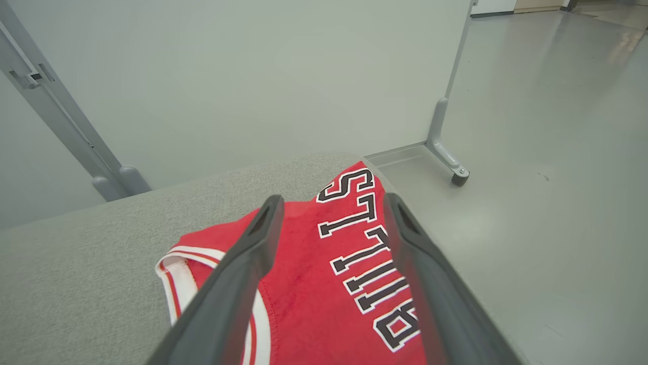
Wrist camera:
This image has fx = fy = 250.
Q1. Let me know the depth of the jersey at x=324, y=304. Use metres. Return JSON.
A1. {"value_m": 0.19}

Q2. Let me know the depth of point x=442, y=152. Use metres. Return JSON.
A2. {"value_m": 0.98}

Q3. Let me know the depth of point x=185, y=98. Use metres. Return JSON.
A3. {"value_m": 0.57}

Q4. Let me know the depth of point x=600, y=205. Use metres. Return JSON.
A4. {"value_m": 0.87}

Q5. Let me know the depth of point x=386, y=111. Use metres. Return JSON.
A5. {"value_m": 0.78}

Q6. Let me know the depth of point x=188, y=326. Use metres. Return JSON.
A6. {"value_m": 0.06}

